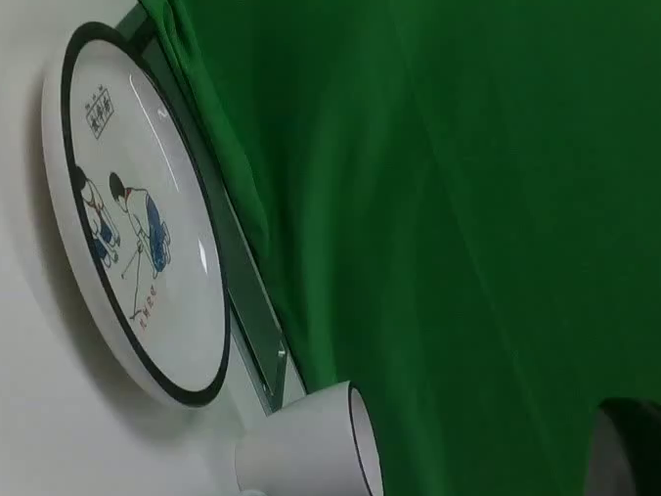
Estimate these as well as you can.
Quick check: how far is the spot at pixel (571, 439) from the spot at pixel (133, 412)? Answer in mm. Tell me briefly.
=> Somewhere around 520 mm.
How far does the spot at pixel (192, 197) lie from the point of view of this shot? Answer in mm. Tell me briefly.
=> Somewhere near 512 mm.
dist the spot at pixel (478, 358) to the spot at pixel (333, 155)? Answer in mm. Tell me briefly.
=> Best guess: 227 mm.
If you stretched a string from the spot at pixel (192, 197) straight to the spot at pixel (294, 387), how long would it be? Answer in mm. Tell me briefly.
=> About 257 mm, straight-line.
